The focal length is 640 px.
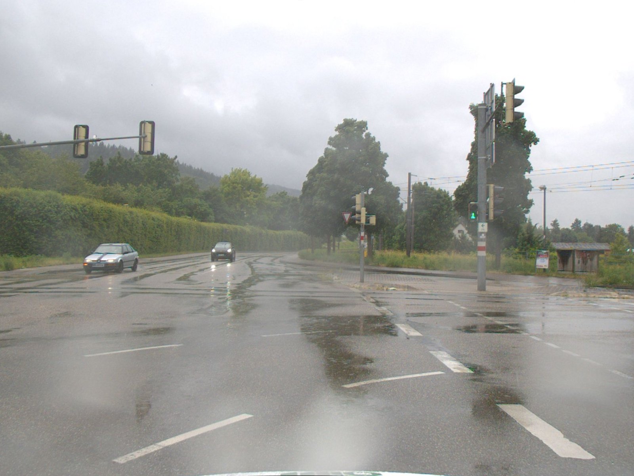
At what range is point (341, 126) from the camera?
146 feet

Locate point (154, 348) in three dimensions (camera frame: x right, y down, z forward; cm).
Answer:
(-228, 146, 888)

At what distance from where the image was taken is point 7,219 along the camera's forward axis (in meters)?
37.1

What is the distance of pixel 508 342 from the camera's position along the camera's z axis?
1005cm

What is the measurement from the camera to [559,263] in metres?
34.6

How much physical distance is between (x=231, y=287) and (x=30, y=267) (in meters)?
16.0

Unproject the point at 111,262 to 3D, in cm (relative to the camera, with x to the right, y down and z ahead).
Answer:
(-976, 111, 3013)

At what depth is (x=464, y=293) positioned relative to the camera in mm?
20201

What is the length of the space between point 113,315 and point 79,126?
16.5 metres

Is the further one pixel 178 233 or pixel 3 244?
pixel 178 233

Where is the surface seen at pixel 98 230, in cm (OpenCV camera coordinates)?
(-1517, -47, 4396)

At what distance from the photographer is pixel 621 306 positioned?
1667cm

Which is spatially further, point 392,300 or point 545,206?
point 545,206

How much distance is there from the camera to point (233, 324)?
11716 mm

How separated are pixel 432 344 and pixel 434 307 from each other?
579 centimetres

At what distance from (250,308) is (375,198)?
28.5 m

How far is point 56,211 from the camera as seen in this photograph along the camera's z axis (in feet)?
129

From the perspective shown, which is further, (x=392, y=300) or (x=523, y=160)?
(x=523, y=160)

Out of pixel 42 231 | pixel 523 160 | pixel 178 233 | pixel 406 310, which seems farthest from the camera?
pixel 178 233

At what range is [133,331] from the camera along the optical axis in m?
10.6

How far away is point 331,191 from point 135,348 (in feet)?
114

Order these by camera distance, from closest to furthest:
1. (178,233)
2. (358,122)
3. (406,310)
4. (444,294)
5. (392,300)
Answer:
(406,310), (392,300), (444,294), (358,122), (178,233)

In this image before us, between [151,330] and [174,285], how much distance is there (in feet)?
34.7
